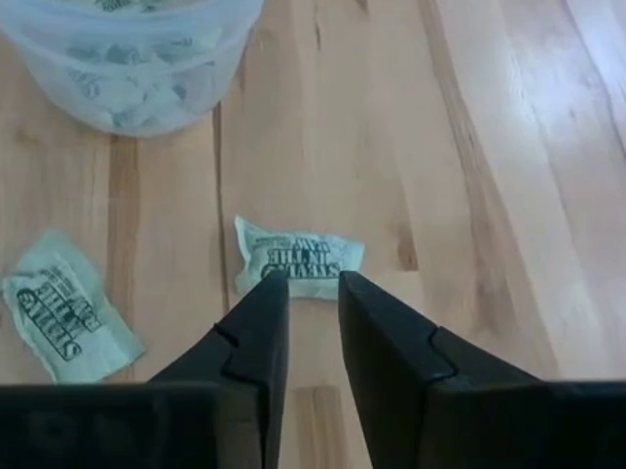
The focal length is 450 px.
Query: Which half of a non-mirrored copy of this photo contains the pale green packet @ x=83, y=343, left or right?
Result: left
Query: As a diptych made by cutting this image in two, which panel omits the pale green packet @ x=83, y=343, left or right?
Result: right
